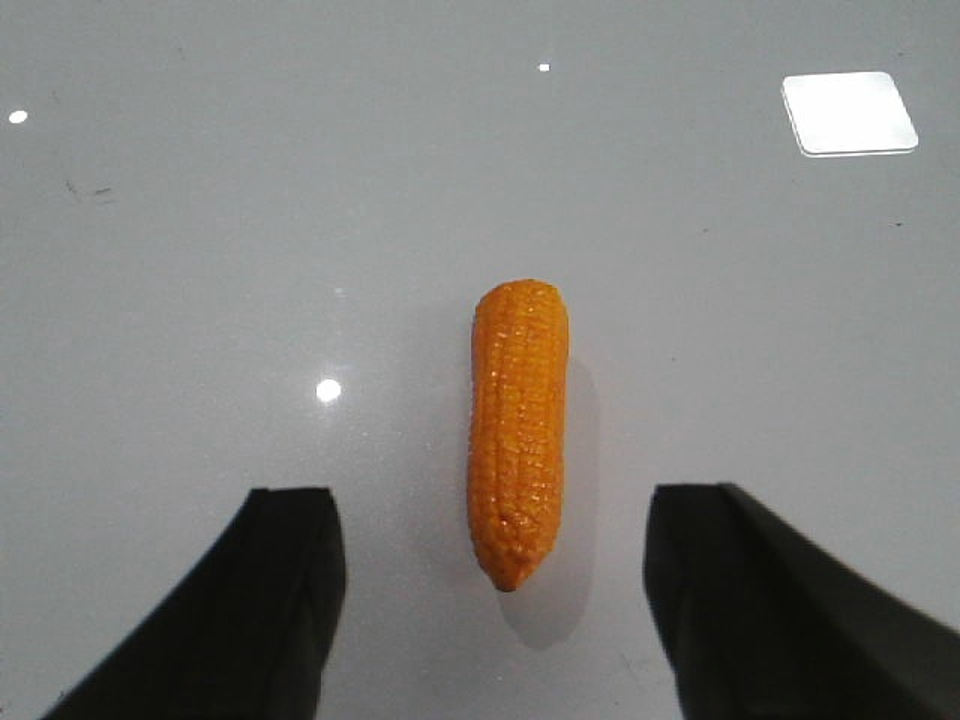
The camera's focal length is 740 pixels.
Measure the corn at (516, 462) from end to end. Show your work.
Real span ≈ 13.2 cm
Edges: (512, 590), (522, 281)
Span in pixels = √((522 - 512)² + (590 - 281)²) = 309 px
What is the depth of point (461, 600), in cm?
30.0
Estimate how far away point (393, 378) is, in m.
0.359
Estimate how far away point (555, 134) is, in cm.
44.4
